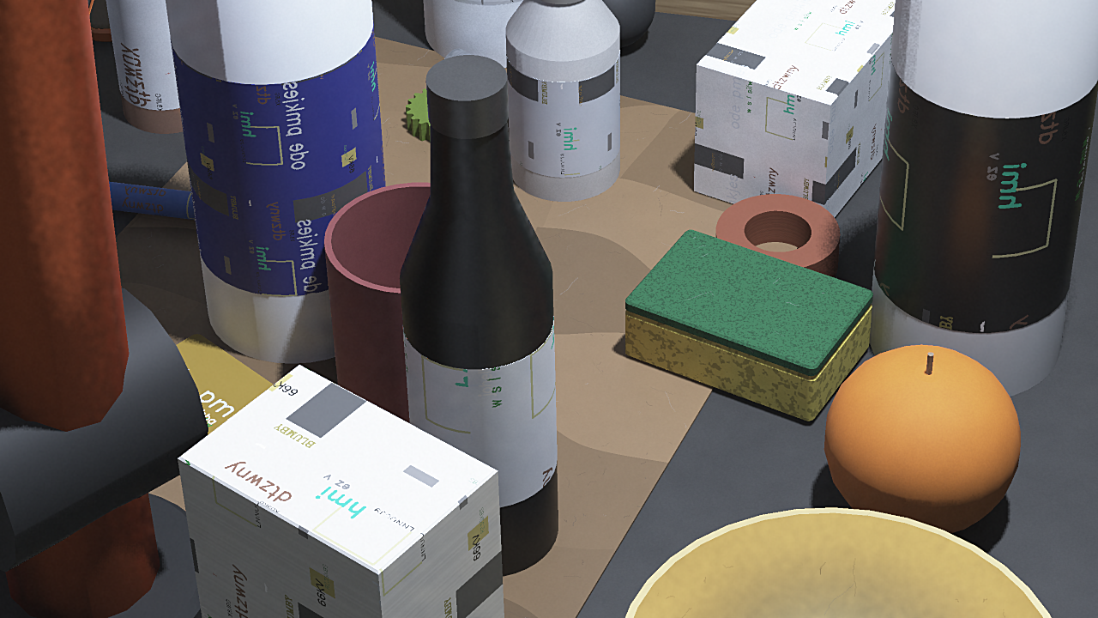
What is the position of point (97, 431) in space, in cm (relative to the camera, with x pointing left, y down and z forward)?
(16.7, 4.5, 92.9)

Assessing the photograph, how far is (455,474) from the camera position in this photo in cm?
85.7

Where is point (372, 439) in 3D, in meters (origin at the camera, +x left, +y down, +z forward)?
(0.061, 0.045, 0.872)

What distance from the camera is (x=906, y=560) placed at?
992 mm

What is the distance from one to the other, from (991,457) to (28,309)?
0.394 m

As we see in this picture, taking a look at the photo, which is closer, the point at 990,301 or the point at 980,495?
the point at 980,495

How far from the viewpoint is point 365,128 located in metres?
1.104

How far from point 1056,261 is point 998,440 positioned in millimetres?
108

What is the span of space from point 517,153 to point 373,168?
0.140m

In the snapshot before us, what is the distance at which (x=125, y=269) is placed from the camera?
3.986 feet

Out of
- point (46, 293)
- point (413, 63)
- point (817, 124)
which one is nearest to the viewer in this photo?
point (46, 293)

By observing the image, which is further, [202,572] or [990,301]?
[990,301]

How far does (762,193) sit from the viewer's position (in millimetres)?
1231

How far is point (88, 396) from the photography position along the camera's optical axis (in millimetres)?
919

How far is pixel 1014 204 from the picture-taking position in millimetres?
1062

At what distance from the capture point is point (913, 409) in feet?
3.351

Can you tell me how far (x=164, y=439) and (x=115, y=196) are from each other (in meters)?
0.319

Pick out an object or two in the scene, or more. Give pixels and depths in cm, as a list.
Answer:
- sponge (748, 324): 112.2 cm
